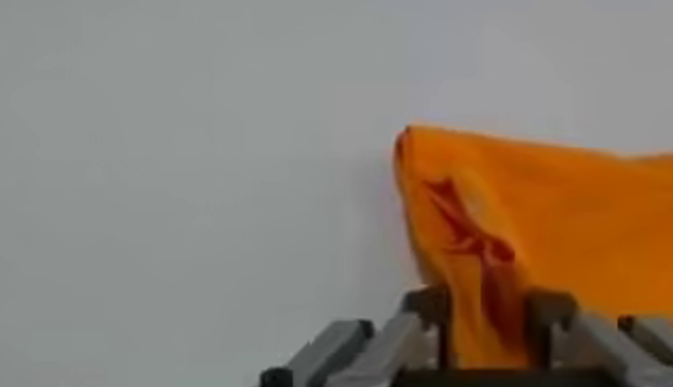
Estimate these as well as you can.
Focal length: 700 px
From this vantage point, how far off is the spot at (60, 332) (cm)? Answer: 22.2
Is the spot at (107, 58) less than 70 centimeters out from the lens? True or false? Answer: true
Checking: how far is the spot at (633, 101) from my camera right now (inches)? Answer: 12.7
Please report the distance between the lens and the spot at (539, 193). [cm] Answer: 27.5
